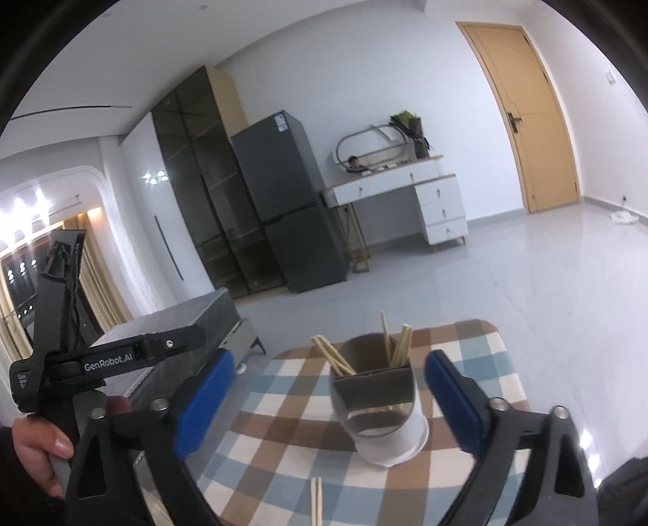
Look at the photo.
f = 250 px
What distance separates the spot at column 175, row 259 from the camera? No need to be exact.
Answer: About 2261mm from the camera.
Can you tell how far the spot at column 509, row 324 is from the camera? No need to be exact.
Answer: Its depth is about 870mm.
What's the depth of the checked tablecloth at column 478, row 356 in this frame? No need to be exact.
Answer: Its depth is about 414mm.
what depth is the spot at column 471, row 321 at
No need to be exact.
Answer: 514mm or so.
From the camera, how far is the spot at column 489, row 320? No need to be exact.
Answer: Approximately 953mm.
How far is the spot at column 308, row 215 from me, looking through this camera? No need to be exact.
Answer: Roughly 1774mm.
